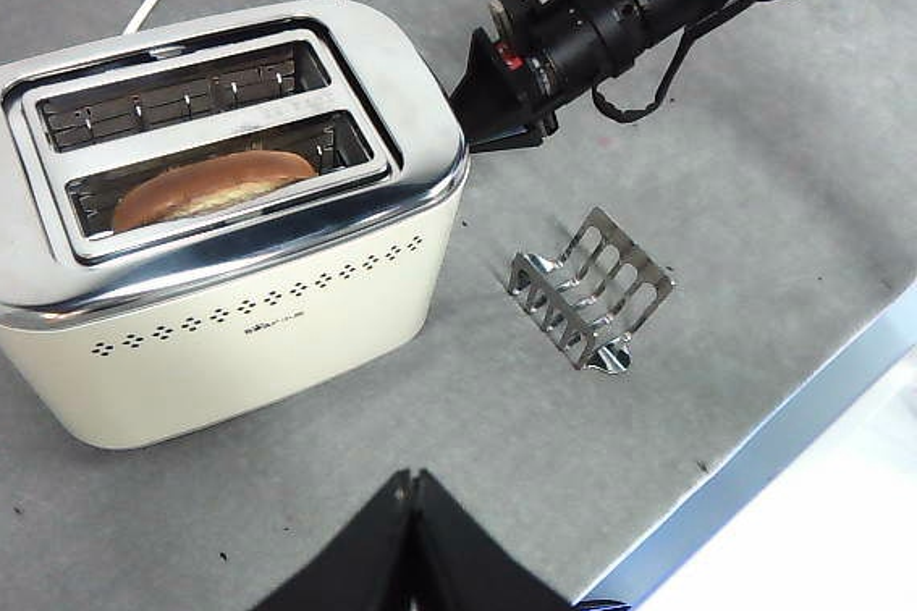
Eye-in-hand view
**Estimate the physical length of the bread from the picture.**
8.9 centimeters

**Could you tell me how far apart the bread at pixel (x=214, y=183) and the toaster at pixel (x=152, y=332) really are?**
7.2 centimeters

